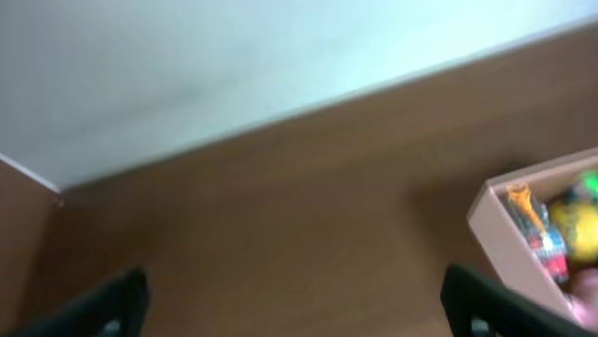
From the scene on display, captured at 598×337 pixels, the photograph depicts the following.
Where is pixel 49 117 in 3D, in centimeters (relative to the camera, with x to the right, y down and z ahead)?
(-44.8, -9.1, 55.2)

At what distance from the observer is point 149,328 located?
479 millimetres

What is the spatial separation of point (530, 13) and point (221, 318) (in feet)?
2.41

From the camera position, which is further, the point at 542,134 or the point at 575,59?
the point at 575,59

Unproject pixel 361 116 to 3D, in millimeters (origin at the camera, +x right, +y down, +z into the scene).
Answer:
(122, -101, 612)

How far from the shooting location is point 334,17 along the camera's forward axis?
495 mm

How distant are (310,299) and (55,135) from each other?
0.56m

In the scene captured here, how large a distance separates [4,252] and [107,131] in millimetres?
283

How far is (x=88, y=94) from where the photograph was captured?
529 millimetres

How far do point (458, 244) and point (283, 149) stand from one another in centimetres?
34.2

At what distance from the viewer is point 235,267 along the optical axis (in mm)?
503

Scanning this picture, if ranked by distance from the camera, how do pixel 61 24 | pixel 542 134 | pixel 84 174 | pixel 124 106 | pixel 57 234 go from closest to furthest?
1. pixel 61 24
2. pixel 542 134
3. pixel 124 106
4. pixel 57 234
5. pixel 84 174

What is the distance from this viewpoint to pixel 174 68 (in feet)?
1.70

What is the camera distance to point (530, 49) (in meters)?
0.61

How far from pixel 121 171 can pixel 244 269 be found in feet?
1.28

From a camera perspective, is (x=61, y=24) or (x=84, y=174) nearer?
(x=61, y=24)

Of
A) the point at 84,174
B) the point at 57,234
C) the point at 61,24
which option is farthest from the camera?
the point at 84,174

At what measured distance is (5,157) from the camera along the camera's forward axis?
603mm

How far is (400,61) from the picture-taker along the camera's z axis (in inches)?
23.18

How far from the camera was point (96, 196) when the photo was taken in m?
0.66

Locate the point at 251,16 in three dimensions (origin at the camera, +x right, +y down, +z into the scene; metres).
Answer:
(-0.071, -0.230, 0.472)

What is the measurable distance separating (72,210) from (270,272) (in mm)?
475

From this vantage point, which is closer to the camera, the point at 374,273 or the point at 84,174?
the point at 374,273
